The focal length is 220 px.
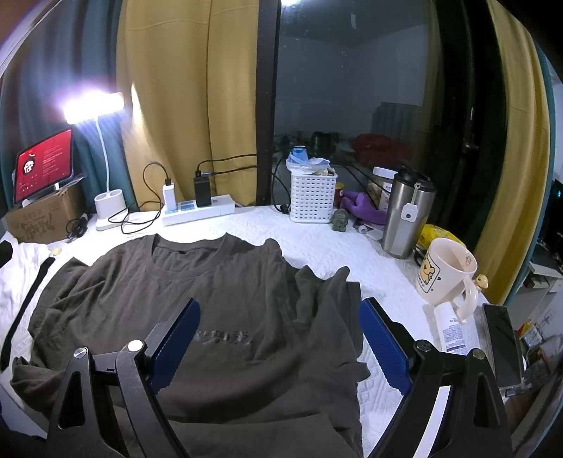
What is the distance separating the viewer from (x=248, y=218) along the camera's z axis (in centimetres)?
51.1

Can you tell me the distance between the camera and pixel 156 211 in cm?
52.8

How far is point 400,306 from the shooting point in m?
0.288

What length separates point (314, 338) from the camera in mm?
246

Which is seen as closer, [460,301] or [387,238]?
[460,301]

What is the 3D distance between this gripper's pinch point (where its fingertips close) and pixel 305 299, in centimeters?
17.8

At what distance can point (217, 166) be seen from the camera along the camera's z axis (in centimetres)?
50.4

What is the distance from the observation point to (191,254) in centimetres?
38.0

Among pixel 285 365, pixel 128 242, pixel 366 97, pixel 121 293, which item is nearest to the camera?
pixel 285 365

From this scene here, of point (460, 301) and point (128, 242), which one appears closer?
point (460, 301)

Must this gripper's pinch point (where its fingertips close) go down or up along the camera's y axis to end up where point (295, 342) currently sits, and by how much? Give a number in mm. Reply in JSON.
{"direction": "down", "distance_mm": 82}

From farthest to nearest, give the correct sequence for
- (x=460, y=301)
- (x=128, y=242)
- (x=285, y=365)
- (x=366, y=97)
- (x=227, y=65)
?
(x=366, y=97)
(x=128, y=242)
(x=227, y=65)
(x=460, y=301)
(x=285, y=365)

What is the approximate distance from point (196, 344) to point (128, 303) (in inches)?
5.52

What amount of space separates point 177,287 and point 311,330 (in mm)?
210

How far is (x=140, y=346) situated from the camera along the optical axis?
6.3 centimetres

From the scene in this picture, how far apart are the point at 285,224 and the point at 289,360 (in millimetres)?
324

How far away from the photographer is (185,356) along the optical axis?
0.709 ft

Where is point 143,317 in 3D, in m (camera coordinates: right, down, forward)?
(-0.194, 0.107, 0.254)

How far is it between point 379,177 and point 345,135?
282 millimetres

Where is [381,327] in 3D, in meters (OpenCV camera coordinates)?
(0.045, 0.037, 0.083)

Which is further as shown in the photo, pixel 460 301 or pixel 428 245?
pixel 428 245

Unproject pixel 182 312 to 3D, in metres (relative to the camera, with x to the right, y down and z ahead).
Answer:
(-0.045, 0.033, 0.090)

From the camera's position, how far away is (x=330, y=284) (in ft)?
0.981

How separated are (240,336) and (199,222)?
0.323 meters

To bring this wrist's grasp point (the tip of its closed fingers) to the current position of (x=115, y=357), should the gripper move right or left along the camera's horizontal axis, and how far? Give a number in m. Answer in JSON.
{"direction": "left", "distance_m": 0.063}

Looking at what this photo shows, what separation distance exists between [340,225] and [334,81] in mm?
487

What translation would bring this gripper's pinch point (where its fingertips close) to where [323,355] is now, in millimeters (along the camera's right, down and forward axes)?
(49, 93, 93)
